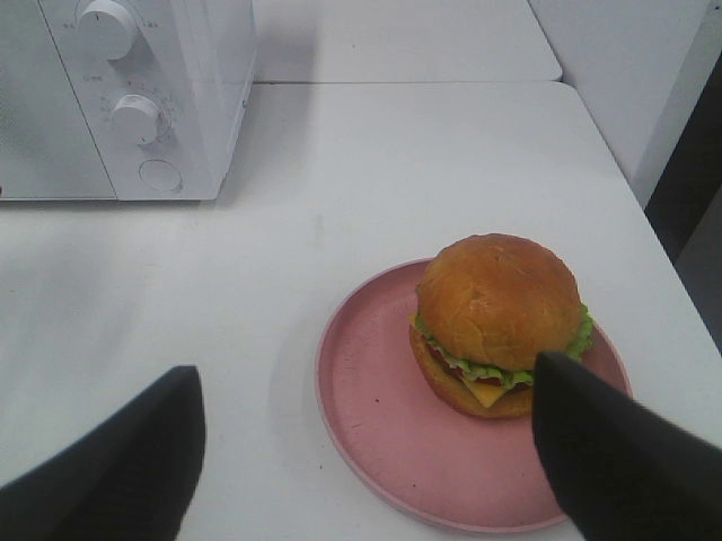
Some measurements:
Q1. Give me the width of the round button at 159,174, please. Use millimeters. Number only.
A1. 34

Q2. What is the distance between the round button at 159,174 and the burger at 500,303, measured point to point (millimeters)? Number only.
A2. 323

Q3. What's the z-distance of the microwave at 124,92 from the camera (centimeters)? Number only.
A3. 44.0

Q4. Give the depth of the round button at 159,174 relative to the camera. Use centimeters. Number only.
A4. 49.9

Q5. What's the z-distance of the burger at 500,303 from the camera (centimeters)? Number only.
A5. 33.3

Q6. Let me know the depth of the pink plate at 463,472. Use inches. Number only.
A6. 14.1

